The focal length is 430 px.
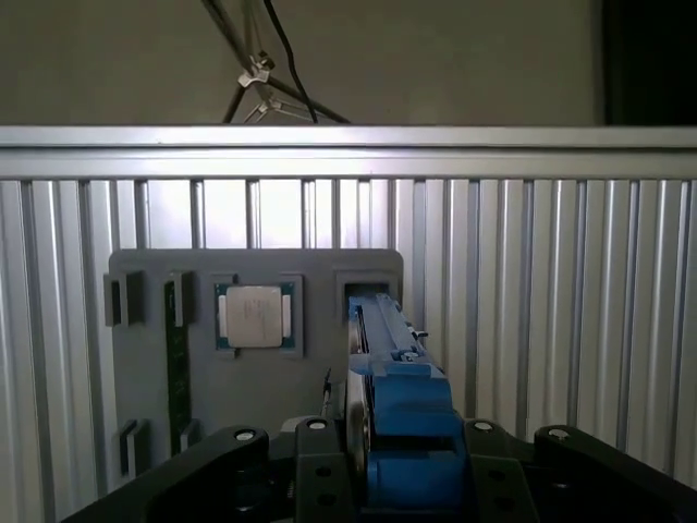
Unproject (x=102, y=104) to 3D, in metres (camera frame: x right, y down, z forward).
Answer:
(-0.624, -0.416, 1.086)

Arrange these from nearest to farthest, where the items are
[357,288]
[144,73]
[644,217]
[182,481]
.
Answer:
[182,481] → [357,288] → [644,217] → [144,73]

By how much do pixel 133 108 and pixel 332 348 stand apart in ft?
3.462

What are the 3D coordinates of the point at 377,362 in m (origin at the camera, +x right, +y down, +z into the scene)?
(0.009, 0.028, 0.129)

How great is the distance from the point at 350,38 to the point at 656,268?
1.001 meters

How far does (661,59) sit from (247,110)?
3.232 feet

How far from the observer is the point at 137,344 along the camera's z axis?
298 mm

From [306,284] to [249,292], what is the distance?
0.127ft

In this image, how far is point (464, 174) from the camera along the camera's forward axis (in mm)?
315

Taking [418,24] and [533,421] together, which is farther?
[418,24]

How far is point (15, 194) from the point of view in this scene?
11.97 inches

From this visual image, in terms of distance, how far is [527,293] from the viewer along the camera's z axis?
1.057ft

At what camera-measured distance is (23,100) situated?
1.085 m

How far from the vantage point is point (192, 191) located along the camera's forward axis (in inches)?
12.22

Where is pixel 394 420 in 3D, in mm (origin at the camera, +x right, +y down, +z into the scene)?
(12, 38, 108)

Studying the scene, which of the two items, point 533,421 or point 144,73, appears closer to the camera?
point 533,421

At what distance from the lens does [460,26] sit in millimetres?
1110

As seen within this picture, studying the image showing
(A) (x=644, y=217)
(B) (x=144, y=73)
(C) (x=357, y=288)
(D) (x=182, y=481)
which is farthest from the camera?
(B) (x=144, y=73)

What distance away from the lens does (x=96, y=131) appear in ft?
0.986

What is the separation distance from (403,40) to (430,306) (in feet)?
3.289

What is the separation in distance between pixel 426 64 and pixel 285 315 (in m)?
1.018

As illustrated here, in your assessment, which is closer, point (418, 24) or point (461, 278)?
point (461, 278)

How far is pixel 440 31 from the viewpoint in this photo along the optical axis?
1.109m
